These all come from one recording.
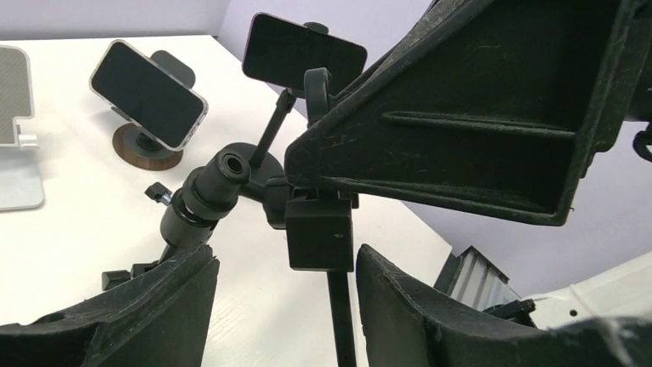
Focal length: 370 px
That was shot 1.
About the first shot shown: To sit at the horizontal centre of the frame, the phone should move right.
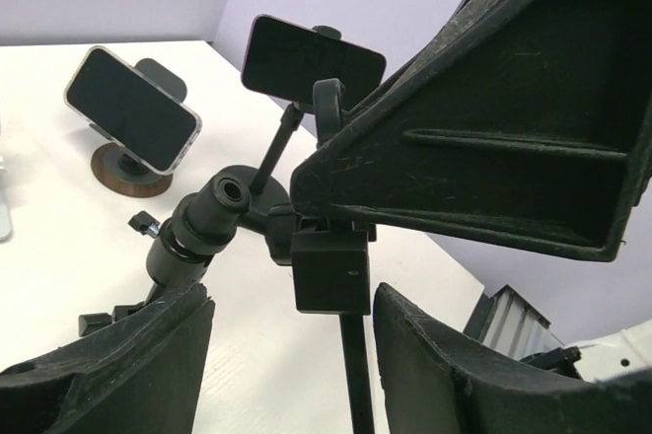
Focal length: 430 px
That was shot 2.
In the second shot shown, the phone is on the left.
